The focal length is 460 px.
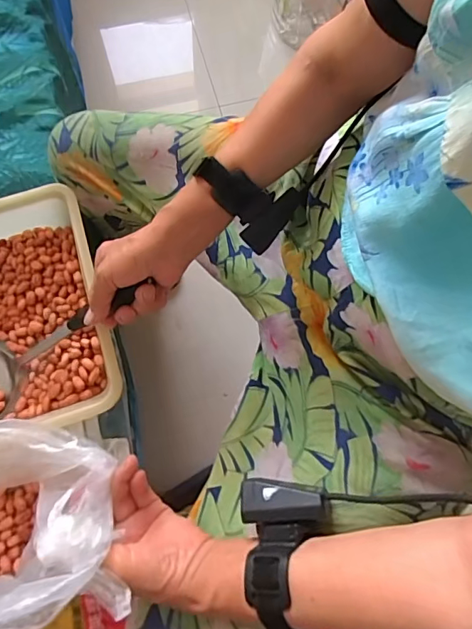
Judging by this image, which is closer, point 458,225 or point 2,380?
point 458,225

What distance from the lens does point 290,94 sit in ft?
1.162

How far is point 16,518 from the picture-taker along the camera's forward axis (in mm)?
508

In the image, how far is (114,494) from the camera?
464 mm

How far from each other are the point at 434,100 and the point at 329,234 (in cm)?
15.1

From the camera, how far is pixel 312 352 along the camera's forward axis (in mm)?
474

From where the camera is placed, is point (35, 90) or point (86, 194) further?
point (35, 90)

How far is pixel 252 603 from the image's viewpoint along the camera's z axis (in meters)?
0.391

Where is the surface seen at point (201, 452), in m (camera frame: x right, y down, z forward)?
(-0.069, 0.248, 0.961)

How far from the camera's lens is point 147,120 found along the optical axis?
1.668ft

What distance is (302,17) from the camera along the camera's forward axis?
108.5 cm

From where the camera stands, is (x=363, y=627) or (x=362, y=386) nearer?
(x=363, y=627)

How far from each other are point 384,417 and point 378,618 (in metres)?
0.147

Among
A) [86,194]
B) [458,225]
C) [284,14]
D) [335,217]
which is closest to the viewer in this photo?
[458,225]

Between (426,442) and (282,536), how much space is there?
0.145 m

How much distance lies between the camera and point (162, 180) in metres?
0.500

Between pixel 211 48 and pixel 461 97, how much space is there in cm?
161.3

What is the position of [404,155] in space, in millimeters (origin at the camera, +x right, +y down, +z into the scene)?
(112, -108, 294)

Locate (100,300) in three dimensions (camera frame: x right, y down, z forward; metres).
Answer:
(-0.133, -0.018, 0.446)

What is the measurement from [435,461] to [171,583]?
23.7 centimetres

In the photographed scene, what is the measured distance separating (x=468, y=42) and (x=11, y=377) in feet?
1.840

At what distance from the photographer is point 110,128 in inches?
19.68

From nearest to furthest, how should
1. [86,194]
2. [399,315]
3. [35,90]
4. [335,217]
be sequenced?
[399,315]
[335,217]
[86,194]
[35,90]
